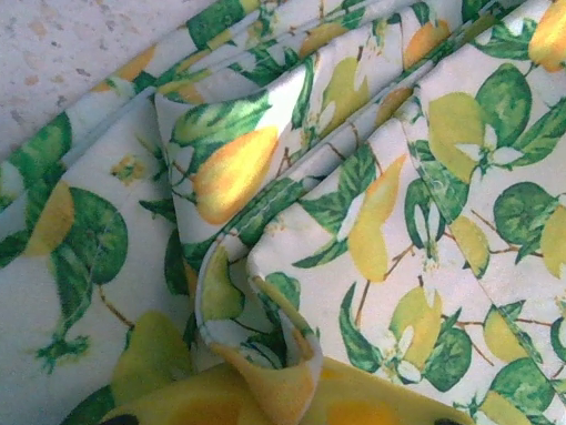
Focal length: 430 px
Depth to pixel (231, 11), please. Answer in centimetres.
10.3 cm.
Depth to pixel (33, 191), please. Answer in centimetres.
8.6 cm.
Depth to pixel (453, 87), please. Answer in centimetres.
12.1 cm.
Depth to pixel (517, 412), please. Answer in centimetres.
13.8 cm.
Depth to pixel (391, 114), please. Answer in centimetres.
11.5 cm.
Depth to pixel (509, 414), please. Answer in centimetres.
13.7 cm.
